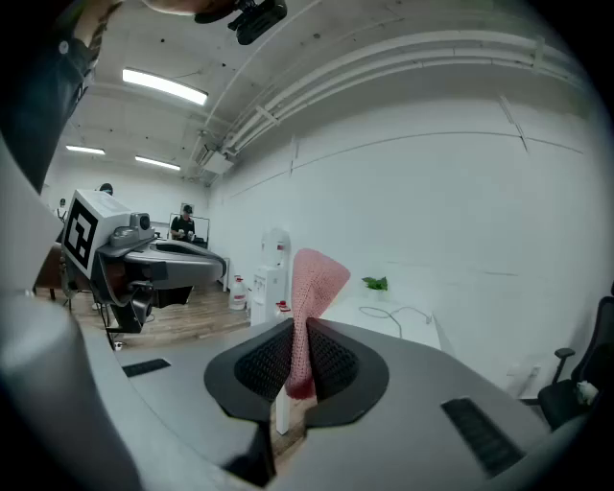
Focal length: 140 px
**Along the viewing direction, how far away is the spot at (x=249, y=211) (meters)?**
about 2.55 meters

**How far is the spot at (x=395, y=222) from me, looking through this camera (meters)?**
about 1.05 meters

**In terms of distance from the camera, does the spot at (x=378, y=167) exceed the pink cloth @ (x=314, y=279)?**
yes

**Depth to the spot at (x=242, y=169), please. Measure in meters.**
about 3.06 meters

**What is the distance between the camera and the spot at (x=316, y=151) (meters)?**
about 1.65 meters

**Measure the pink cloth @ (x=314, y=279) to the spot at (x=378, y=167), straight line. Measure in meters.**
about 1.44 meters

